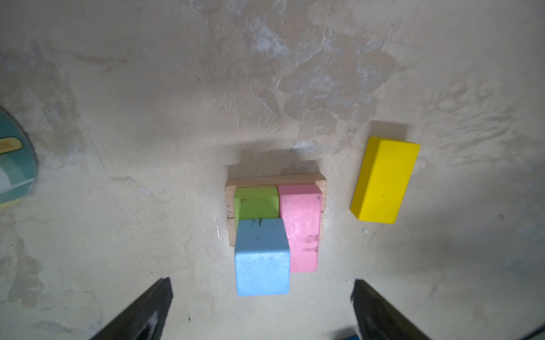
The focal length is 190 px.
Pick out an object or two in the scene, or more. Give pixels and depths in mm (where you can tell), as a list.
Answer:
- light-blue cube (262, 255): 101 mm
- round tin (14, 168)

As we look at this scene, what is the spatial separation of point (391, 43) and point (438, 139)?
0.080 m

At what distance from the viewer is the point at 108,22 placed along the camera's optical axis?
12.2cm

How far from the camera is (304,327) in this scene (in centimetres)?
19.9

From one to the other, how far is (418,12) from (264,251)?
0.565 feet

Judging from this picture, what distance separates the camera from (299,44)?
0.420 ft

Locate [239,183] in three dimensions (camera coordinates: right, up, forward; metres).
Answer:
(-0.017, -0.013, 0.143)

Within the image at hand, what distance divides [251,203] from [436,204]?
163 millimetres

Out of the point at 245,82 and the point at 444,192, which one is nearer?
the point at 245,82

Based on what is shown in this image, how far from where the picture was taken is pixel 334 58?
13.1 centimetres

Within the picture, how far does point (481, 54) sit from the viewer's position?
0.133 meters

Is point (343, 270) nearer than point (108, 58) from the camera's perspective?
No

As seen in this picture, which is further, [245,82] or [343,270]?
[343,270]

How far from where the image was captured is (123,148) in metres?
0.144

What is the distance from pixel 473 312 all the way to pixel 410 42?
0.866 ft

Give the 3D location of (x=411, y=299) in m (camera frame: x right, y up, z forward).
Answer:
(0.153, -0.129, 0.193)

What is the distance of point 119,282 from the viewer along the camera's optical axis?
0.581ft

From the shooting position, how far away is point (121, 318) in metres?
0.067
